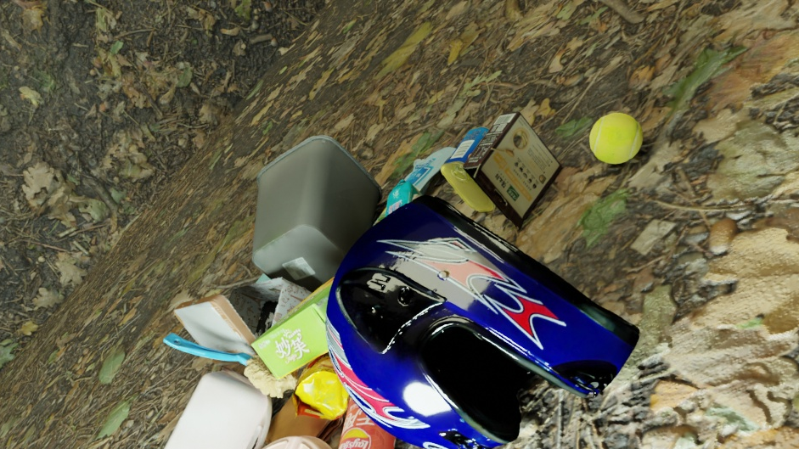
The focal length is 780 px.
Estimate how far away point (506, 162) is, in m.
1.074
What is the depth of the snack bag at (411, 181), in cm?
138.4
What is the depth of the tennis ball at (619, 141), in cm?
101.4
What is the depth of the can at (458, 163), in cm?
118.3
